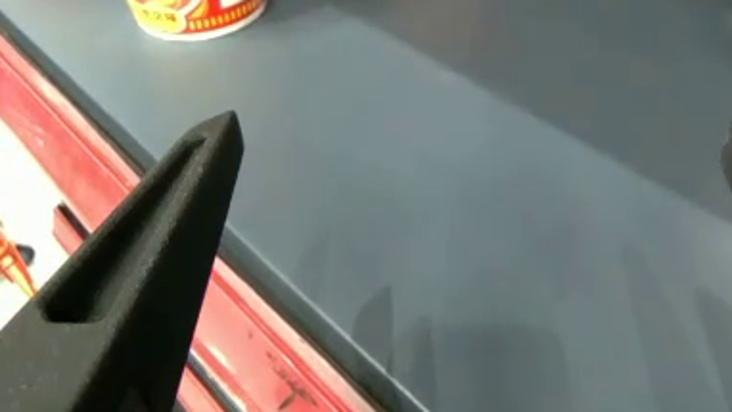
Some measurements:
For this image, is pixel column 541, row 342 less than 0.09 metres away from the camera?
No
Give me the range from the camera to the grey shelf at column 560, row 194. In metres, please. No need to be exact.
Approximately 0.20 metres
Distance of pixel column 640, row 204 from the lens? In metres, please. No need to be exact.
Approximately 0.19 metres
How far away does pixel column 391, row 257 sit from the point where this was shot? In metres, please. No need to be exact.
Approximately 0.19 metres
